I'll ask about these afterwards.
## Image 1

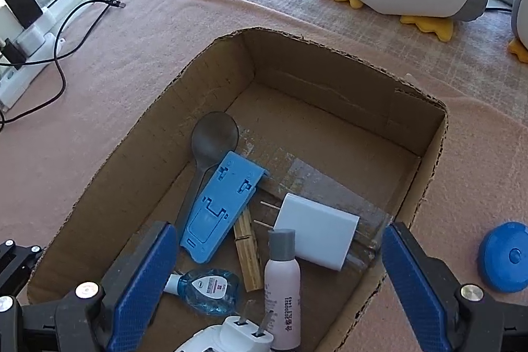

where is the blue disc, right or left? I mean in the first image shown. Right
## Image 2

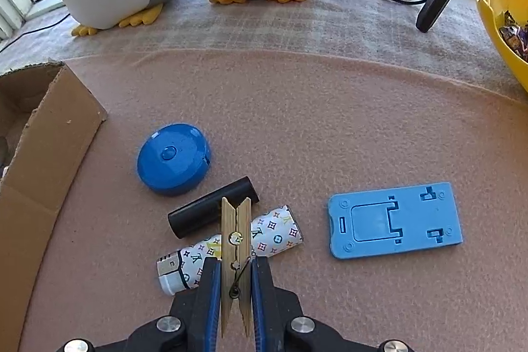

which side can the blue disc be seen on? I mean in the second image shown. Left
